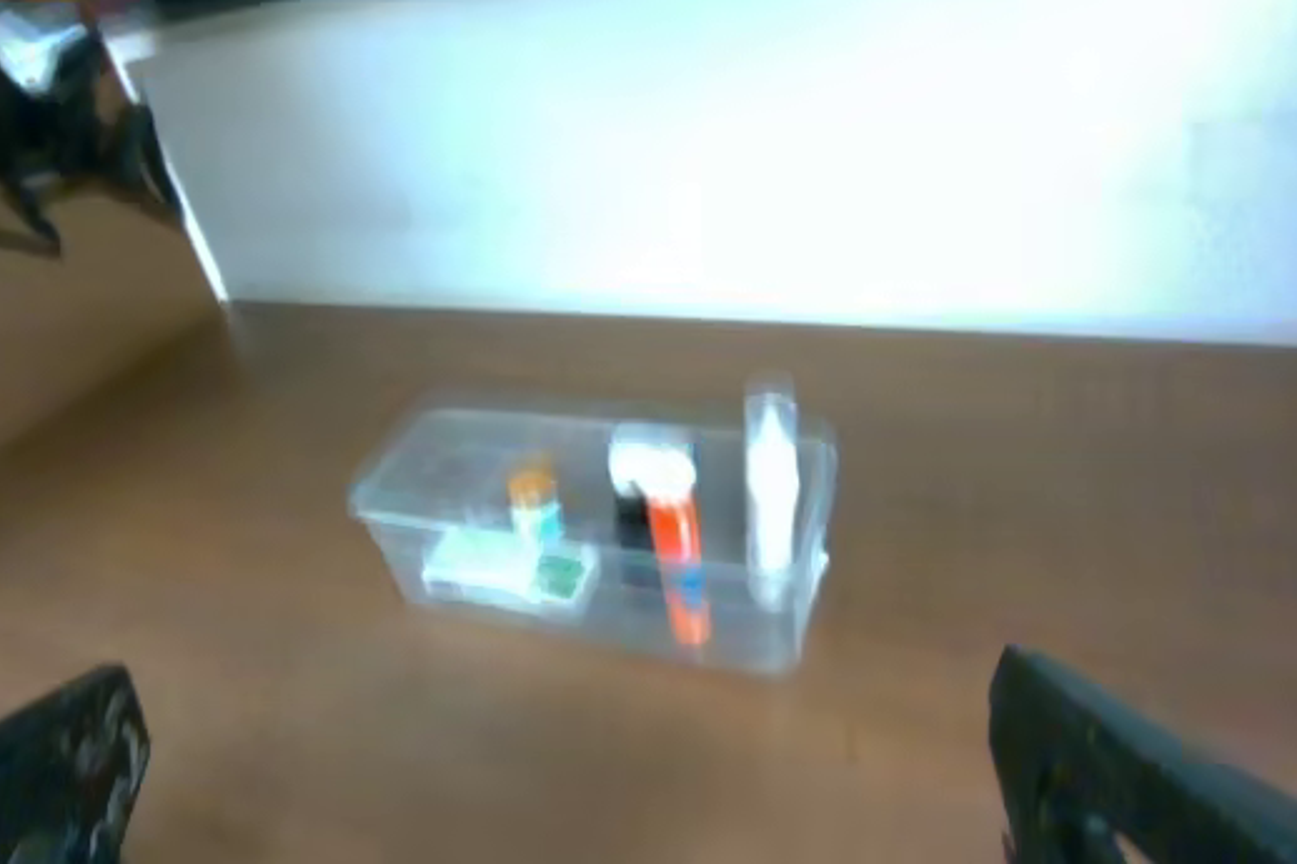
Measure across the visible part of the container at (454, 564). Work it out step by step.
Physical size ≈ 30.9 cm
Edges: (360, 520), (825, 547)
Apparent size = √((825 − 360)² + (547 − 520)²) = 466 px
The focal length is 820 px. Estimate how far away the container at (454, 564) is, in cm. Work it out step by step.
Depth = focal length × physical size / apparent size = 820 × 30.9 / 466 = 54.4 cm
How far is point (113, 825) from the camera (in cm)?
8.9
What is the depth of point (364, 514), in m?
0.572
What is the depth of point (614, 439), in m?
0.600
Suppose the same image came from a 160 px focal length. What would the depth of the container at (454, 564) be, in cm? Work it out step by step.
Depth = focal length × physical size / apparent size = 160 × 30.9 / 466 = 10.6 cm
